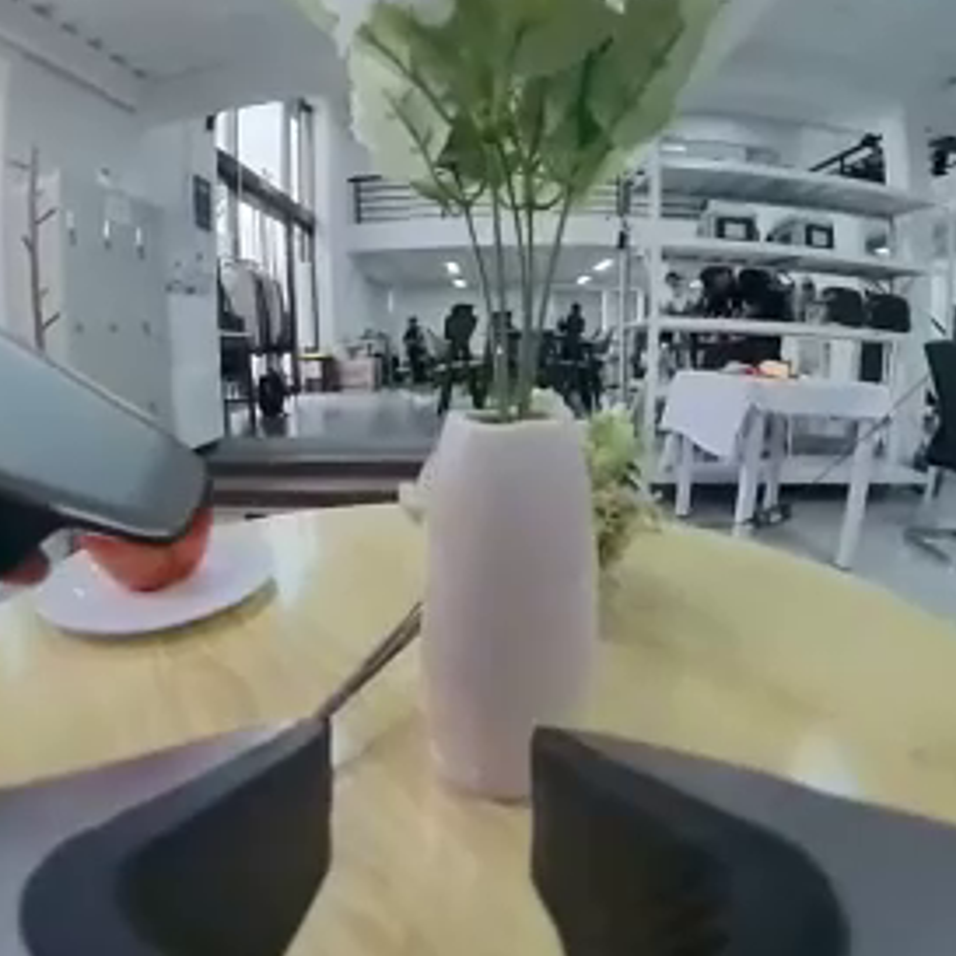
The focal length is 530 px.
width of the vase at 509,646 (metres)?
Best guess: 0.050 metres.
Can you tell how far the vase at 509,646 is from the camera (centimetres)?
About 14.3 centimetres from the camera.
